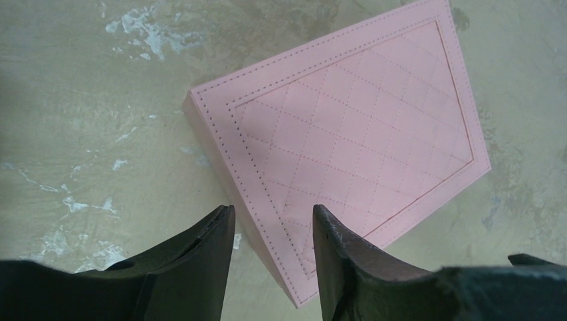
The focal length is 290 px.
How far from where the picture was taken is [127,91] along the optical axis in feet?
0.81

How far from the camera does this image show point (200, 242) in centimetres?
9.1

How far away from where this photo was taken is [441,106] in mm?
252

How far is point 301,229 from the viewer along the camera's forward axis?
21.0 cm

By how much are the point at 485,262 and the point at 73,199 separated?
1.908 ft

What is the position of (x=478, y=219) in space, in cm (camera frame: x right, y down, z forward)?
(30.5, 8.9, 45.5)

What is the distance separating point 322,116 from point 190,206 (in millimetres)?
160

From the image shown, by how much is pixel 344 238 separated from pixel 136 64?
242mm

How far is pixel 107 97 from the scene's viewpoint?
244 mm

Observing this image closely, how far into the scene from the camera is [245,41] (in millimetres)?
283

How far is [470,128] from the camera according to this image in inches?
10.50

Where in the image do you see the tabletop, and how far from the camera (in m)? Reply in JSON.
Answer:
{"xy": [79, 100], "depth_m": 0.236}

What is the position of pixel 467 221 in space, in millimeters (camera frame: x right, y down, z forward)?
(280, 90, 445)

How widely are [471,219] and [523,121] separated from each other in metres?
0.19

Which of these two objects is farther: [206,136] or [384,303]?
[206,136]

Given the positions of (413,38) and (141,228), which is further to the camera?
(141,228)

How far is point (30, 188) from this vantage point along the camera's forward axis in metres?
0.23

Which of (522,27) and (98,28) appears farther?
(522,27)
